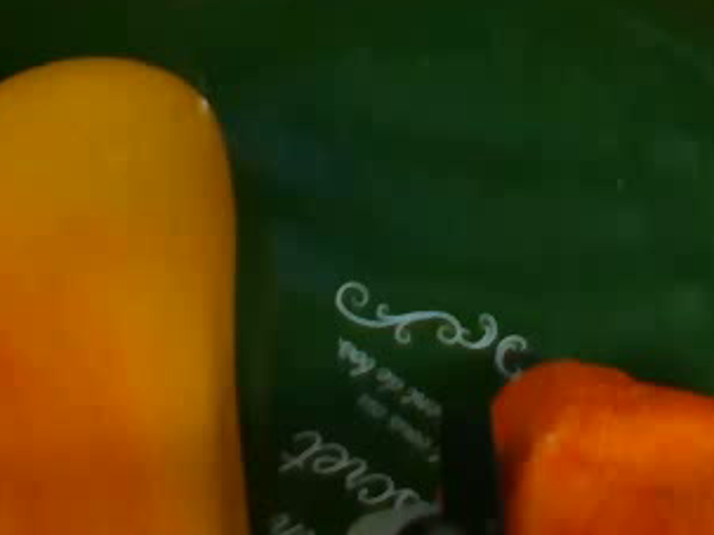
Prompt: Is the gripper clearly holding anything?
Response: No, nothing can be clearly seen held in the gripper.

Prompt: Depth of point x=173, y=57 from the viewer, in meters?
Response: 0.231 m

Prompt: Camera-to-point x=53, y=368 range, in meters?
Response: 0.194 m

Prompt: Tell me the distance from the camera to point x=592, y=185. I need it in meters.
Response: 0.235 m

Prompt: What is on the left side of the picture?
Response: It is a smooth, rounded yellow-orange object that runs off the edge of the picture, and it's hard to tell exactly what it is.

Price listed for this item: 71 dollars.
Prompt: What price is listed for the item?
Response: 71 dollars

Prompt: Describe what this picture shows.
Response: A blurry close-up shows a rounded yellow-orange shape on the left and an orange-red shape at the lower right, with a dark green surface printed with pale swirls and lettering behind them.

Prompt: need distance the spot seen at x=29, y=451 to point x=53, y=368
I need it in meters.
Response: 0.011 m

